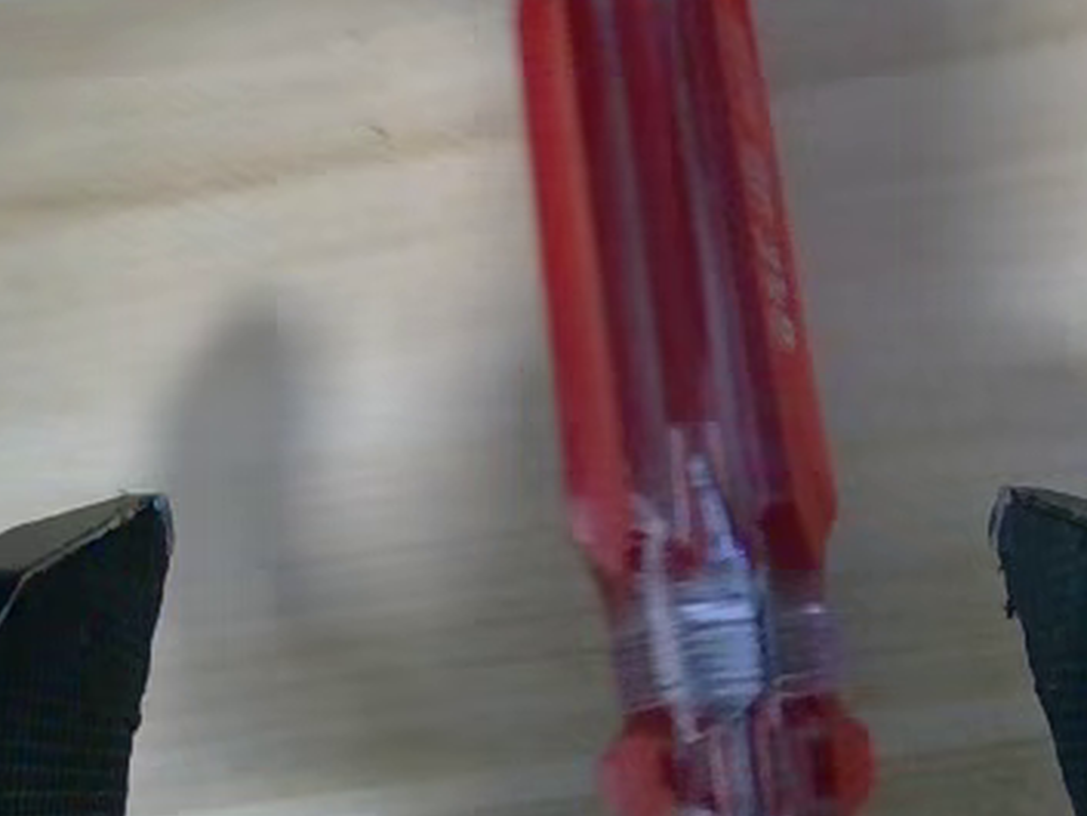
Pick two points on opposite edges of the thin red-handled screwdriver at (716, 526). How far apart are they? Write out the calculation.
Real span ~ 2.4 cm
Opposite edges: (580, 544), (837, 511)
Span in pixels = sqrt((837 - 580)**2 + (544 - 511)**2) = 259 px
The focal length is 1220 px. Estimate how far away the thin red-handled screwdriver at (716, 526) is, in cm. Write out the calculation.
Depth = focal length * real span / span in pixels = 1220 * 2.4 / 259 = 11.3 cm
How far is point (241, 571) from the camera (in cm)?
12.7
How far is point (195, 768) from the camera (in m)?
0.123
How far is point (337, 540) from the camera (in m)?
0.126
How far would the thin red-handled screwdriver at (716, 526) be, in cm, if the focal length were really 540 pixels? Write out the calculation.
Depth = focal length * real span / span in pixels = 540 * 2.4 / 259 = 5.0 cm
